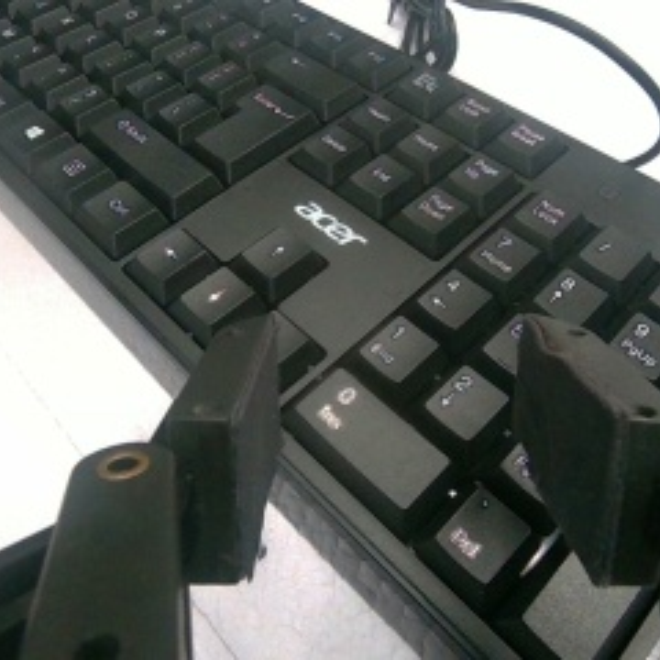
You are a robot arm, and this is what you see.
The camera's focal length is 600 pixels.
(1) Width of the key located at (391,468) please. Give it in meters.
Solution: 0.017
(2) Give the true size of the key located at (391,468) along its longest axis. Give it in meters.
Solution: 0.034
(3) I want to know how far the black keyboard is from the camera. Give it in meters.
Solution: 0.172
